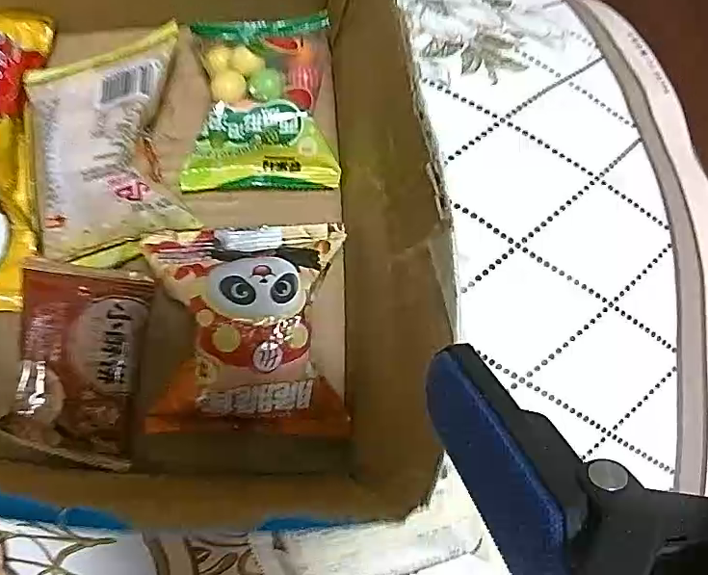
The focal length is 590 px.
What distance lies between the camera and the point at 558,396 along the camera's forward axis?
28.2 centimetres

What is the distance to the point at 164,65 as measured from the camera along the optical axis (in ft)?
0.787

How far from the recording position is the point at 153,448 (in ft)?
0.806

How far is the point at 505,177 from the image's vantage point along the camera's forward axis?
11.58 inches

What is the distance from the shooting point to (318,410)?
24.6 cm

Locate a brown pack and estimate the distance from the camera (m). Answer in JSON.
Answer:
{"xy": [81, 363], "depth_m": 0.237}

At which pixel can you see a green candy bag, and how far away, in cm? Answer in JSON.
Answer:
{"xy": [264, 108], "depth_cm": 25.4}

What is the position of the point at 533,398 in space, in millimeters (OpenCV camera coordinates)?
(89, 56, 281)

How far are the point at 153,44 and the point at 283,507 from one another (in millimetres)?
207

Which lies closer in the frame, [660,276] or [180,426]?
[180,426]

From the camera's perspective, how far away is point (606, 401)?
0.930 feet

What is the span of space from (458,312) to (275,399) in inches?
3.54

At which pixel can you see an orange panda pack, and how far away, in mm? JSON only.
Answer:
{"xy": [259, 329], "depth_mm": 222}

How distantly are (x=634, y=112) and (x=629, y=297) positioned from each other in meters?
0.115

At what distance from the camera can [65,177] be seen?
0.725ft

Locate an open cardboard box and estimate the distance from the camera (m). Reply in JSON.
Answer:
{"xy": [384, 69], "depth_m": 0.213}

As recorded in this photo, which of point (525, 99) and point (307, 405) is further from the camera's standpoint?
point (525, 99)

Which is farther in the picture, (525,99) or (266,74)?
(525,99)

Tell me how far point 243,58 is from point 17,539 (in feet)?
0.863

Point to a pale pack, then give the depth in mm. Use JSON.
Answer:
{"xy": [105, 146], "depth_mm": 221}

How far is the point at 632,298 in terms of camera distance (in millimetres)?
291

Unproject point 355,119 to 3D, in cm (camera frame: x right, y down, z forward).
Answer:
(0.2, -7.2, 25.2)
